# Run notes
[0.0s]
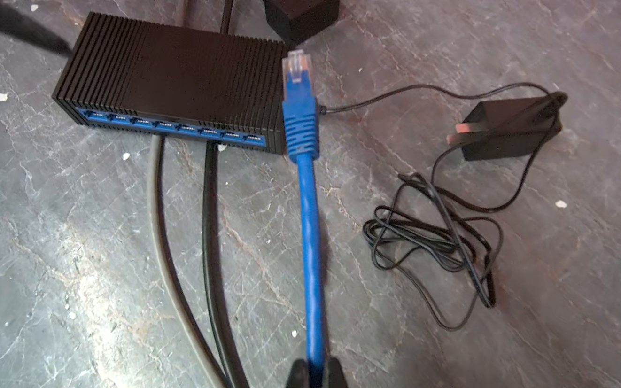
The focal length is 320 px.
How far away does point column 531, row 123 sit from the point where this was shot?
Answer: About 0.203 meters.
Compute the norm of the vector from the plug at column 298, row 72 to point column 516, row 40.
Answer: 0.247 meters or so.
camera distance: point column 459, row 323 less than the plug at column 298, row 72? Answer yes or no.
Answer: No.
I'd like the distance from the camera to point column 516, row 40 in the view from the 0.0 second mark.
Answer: It's roughly 0.274 meters from the lens.
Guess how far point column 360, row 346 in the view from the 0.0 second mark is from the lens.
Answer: Estimated at 0.183 meters.
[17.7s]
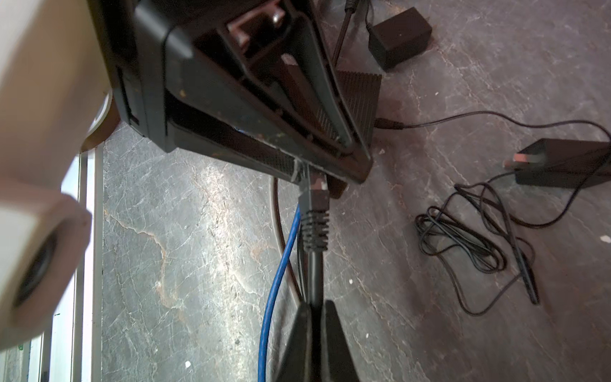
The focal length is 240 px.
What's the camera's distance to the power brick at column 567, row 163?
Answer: Its depth is about 0.170 meters.
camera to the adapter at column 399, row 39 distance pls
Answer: Its depth is about 0.223 meters.
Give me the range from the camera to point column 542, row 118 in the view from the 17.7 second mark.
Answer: 0.214 meters.
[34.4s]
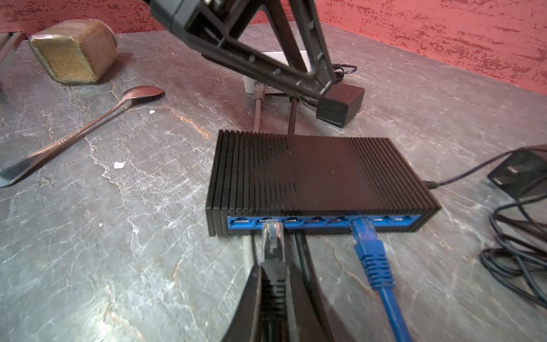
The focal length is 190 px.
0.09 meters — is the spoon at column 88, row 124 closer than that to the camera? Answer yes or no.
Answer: No.
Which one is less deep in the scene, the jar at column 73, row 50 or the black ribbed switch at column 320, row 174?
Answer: I'd say the black ribbed switch.
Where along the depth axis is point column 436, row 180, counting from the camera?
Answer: 0.171 meters or so.
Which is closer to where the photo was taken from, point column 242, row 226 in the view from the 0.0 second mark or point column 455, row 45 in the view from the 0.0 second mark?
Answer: Point column 242, row 226 in the view from the 0.0 second mark is closer.
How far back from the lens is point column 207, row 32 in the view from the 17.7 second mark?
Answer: I'd estimate 0.066 meters.
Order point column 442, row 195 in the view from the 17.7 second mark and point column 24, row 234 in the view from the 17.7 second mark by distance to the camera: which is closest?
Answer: It looks like point column 24, row 234 in the view from the 17.7 second mark is nearer.
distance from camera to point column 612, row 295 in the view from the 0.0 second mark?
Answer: Point column 612, row 295 in the view from the 0.0 second mark sits about 0.203 meters away.
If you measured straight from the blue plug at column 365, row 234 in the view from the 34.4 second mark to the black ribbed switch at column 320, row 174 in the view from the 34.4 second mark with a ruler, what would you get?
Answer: Just about 0.041 meters.
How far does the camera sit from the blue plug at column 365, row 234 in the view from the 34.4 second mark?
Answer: Roughly 0.109 meters.
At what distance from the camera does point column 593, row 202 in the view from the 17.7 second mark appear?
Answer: About 0.193 meters from the camera.
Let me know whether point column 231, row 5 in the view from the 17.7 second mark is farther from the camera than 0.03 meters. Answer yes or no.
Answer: Yes.
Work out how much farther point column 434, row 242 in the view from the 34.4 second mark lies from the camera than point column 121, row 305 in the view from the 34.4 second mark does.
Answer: Depth difference is 0.033 meters.
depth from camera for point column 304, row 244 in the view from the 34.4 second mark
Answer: Depth: 0.122 meters.
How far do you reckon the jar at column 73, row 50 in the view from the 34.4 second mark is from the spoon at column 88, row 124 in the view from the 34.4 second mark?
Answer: Somewhere around 0.110 meters.
